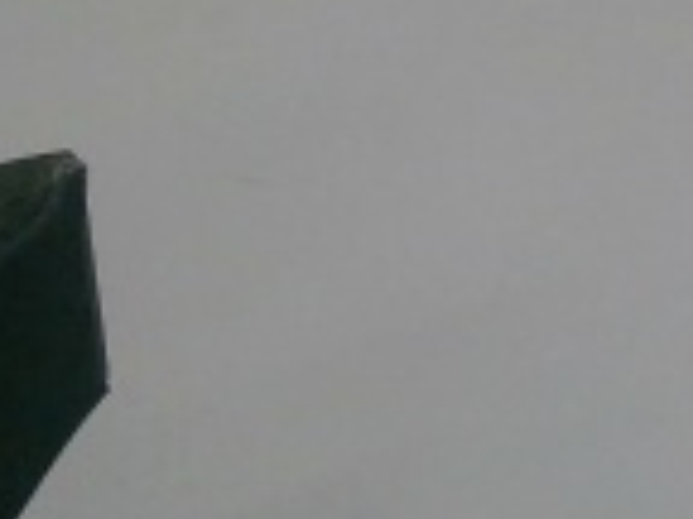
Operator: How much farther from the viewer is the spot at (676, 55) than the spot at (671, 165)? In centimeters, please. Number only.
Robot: 4.3
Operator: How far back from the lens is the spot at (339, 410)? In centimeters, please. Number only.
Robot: 22.2
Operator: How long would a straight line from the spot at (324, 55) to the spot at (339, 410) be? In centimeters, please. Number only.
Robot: 14.0
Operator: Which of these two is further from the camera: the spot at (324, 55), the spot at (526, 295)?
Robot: spot at (324, 55)
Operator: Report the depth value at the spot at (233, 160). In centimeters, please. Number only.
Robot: 28.6
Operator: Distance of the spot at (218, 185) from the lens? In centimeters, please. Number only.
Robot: 27.8
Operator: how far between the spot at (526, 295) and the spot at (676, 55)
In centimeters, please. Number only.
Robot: 12.7
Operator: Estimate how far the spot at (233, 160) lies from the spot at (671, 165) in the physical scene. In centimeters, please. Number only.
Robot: 12.0
